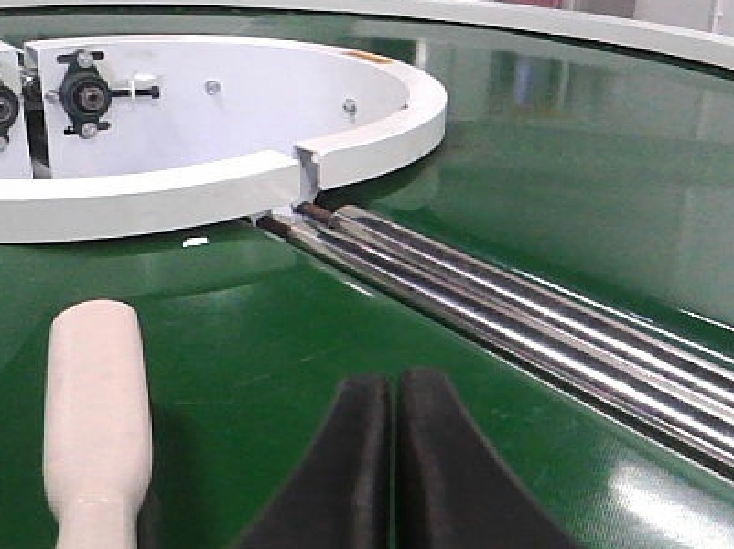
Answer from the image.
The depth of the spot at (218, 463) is forty-two centimetres.
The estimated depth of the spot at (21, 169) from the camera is one hundred nine centimetres.
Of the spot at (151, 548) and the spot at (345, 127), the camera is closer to the spot at (151, 548).
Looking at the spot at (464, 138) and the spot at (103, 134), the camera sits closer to the spot at (464, 138).
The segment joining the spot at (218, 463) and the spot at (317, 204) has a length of thirty-four centimetres.
